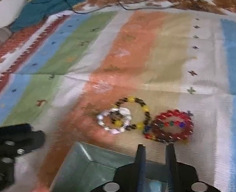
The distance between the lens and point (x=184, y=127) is 0.314 metres.
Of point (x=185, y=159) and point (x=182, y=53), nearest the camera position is point (x=185, y=159).
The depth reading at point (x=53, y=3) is 0.846 metres.
